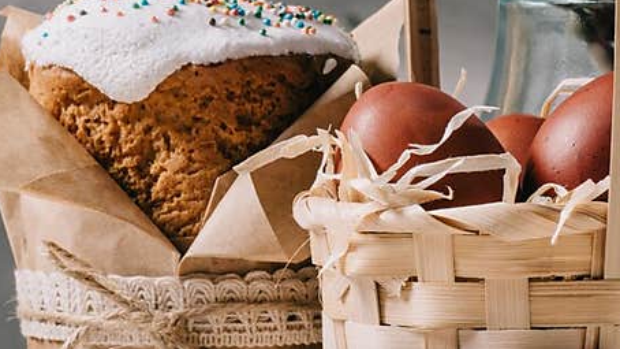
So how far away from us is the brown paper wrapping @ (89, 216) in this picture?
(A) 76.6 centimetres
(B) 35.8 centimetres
A
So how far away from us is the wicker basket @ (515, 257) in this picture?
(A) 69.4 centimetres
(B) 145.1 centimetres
A
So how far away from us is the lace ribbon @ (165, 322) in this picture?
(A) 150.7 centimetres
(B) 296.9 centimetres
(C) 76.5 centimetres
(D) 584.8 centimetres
C
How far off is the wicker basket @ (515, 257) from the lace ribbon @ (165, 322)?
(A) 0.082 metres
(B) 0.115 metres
B
